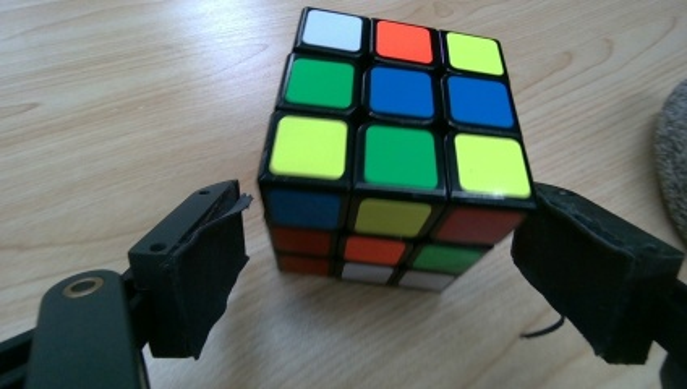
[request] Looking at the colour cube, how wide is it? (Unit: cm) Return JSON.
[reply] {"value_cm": 5.0}
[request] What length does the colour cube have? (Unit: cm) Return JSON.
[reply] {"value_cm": 7.4}
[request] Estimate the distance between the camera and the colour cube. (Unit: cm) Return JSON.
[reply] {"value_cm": 6.7}
